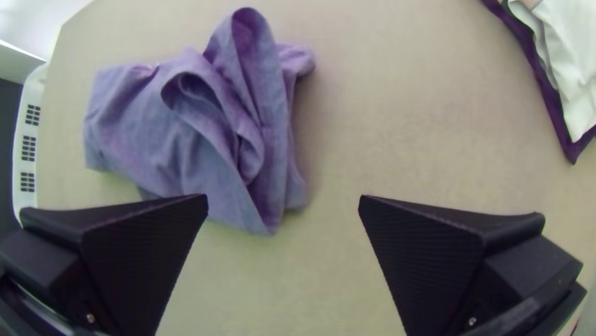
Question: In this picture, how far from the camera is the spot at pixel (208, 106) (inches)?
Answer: Approximately 7.0 inches.

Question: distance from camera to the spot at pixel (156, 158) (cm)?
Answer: Looks like 22.6 centimetres.

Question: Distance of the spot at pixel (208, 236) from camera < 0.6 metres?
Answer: Yes

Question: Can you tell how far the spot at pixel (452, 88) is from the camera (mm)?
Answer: I'd say 198 millimetres.

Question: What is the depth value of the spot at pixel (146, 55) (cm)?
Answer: Roughly 27.3 centimetres from the viewpoint.

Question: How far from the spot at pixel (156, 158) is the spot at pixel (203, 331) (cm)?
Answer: ~22.9 centimetres

